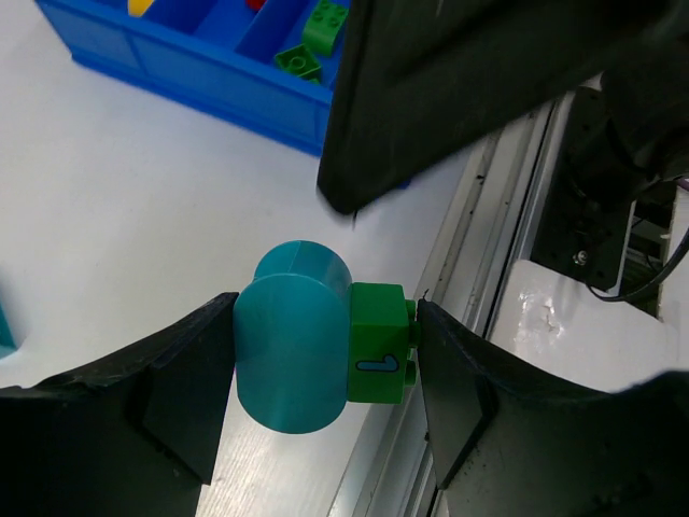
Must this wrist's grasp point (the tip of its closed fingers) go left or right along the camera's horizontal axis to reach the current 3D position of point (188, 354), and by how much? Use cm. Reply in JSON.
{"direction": "left", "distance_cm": 3.1}

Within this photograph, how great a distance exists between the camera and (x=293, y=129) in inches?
13.86

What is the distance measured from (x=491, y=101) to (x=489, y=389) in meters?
0.06

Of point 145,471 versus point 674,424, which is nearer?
point 674,424

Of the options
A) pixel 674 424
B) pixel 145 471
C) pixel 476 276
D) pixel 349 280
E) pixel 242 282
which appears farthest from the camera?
pixel 476 276

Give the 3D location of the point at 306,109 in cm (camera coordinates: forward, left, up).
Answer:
(31.8, 2.9, 11.5)

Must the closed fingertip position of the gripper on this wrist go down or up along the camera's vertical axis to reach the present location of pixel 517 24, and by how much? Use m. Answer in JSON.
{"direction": "up", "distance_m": 0.068}

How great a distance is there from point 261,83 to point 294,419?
254mm

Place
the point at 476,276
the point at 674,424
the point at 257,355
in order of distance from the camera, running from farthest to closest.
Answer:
the point at 476,276
the point at 257,355
the point at 674,424

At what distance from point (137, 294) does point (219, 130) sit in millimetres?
160

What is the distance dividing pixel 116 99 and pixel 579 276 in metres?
0.43

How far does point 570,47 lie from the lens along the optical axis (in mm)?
86

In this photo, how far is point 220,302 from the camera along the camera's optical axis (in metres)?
0.14

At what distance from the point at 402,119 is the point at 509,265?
287mm

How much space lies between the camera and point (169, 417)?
90 millimetres

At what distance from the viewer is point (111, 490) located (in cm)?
7.1

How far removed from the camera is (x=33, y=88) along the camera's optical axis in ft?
1.25

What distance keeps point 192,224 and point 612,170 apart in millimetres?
337

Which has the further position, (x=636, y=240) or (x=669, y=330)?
(x=636, y=240)

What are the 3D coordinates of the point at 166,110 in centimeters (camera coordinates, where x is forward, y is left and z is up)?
(38.2, 16.2, 13.8)

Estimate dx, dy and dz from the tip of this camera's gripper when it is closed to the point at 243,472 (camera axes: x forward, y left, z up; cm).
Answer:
(13.7, 6.3, -12.6)

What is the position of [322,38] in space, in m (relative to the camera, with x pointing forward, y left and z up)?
(0.395, 0.021, 0.211)

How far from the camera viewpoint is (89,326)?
312mm

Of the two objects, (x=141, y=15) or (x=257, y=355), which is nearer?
(x=257, y=355)

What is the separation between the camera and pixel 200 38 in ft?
1.33

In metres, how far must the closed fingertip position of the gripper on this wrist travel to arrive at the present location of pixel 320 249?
0.02

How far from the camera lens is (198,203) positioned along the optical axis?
352 millimetres
